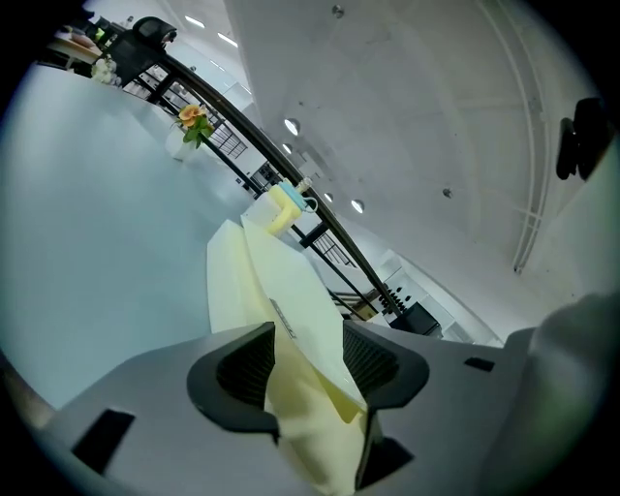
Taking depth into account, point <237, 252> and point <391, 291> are 551cm apart.
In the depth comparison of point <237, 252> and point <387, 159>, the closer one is point <237, 252>.
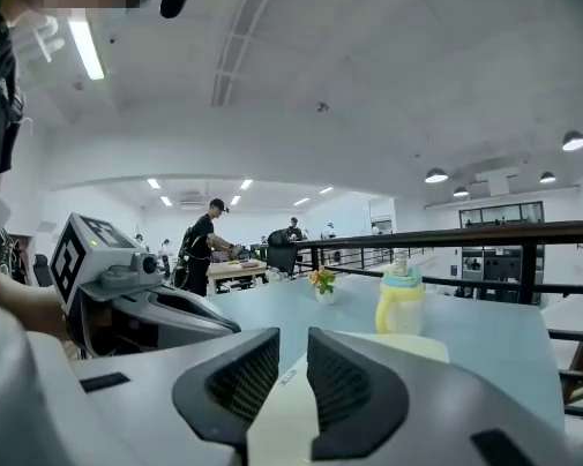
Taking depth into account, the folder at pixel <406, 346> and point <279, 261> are 140cm apart.
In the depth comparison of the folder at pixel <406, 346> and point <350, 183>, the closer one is the folder at pixel <406, 346>.
